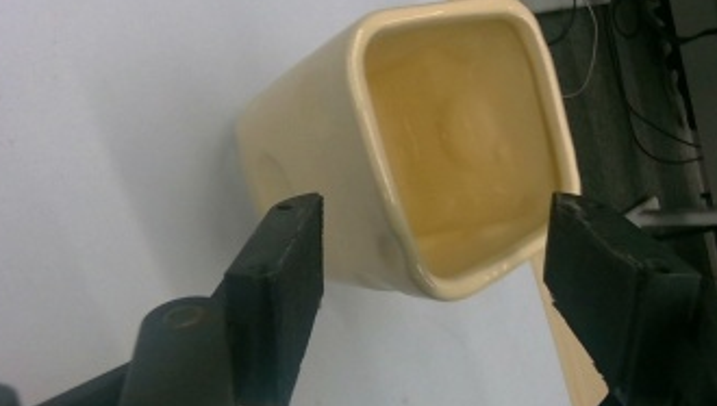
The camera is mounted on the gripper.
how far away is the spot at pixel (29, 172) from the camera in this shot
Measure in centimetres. 17.6 centimetres
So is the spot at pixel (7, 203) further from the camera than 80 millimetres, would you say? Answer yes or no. yes
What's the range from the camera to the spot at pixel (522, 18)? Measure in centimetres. 14.9 centimetres
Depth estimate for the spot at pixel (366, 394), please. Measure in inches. 9.4 inches
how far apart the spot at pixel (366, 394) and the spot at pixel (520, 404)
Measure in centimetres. 11.7 centimetres
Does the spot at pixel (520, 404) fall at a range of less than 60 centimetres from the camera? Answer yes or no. yes
